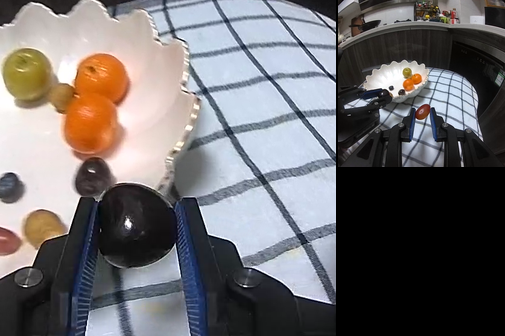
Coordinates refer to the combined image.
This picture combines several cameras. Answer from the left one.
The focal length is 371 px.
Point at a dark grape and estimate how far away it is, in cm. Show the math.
Position in the image: (91, 176)
Edge pixels: (77, 192), (107, 164)
Apparent size = √((107 − 77)² + (192 − 164)²) = 41 px
Actual size ≈ 2.8 cm
Depth = focal length × actual size / apparent size = 371 × 2.8 / 41 = 25.3 cm
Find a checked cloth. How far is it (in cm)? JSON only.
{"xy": [292, 90], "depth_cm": 30.4}
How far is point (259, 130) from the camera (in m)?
0.28
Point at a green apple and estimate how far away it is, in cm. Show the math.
Position in the image: (27, 72)
Edge pixels: (19, 48), (38, 105)
Apparent size = √((38 − 19)² + (105 − 48)²) = 60 px
Actual size ≈ 5.4 cm
Depth = focal length × actual size / apparent size = 371 × 5.4 / 60 = 33.4 cm
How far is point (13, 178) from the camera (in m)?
0.26
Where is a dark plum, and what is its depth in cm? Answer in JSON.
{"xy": [137, 233], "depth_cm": 11.0}
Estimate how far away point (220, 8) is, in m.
0.42
